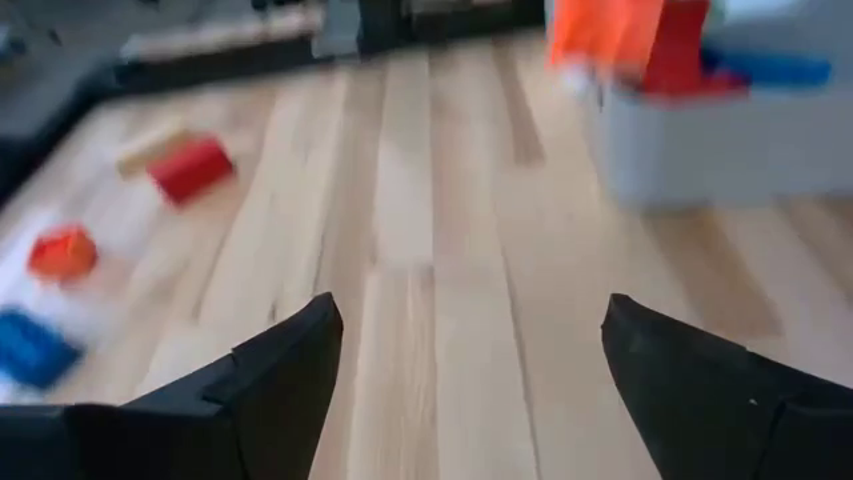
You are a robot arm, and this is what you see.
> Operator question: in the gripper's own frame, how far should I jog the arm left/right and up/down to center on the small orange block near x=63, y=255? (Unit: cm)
left by 27.7, down by 5.8
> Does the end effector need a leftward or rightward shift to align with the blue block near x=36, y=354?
left
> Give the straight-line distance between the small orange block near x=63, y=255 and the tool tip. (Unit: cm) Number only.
34.1
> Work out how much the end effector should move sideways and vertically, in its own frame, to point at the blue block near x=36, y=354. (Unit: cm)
left by 24.4, down by 9.3
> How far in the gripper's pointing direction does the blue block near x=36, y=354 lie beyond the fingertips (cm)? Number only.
11.9
